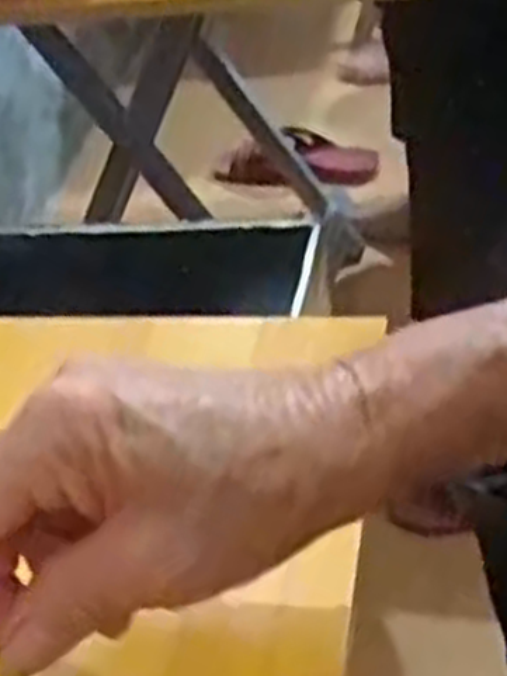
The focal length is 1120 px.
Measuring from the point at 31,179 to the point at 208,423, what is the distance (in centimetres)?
139.5

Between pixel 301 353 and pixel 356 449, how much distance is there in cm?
19.9

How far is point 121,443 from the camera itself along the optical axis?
28.1 cm

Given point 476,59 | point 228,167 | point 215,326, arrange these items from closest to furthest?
point 215,326 < point 476,59 < point 228,167

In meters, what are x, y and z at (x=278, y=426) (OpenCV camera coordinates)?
(0.006, 0.023, 0.285)

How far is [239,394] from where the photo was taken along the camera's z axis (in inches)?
11.61

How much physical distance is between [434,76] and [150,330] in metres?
0.645

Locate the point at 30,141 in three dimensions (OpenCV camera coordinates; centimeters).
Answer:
(-31.9, -28.0, 158.9)

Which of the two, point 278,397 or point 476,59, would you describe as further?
point 476,59

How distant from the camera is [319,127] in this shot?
1927 mm

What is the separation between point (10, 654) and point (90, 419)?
73mm

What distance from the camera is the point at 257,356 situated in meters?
0.489

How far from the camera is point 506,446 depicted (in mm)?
310

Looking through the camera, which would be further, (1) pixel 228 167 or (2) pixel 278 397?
(1) pixel 228 167

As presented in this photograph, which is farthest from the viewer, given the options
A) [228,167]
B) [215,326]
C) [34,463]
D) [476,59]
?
[228,167]

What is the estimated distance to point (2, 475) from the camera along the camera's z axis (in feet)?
0.938

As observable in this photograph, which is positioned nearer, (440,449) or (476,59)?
(440,449)

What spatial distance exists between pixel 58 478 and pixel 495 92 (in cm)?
85.0

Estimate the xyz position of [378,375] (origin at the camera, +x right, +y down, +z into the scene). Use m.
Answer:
(0.033, 0.010, 0.299)

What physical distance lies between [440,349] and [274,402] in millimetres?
48

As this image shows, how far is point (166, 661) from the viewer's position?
1.123ft

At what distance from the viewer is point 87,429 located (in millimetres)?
281

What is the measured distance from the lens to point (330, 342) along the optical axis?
1.594 ft
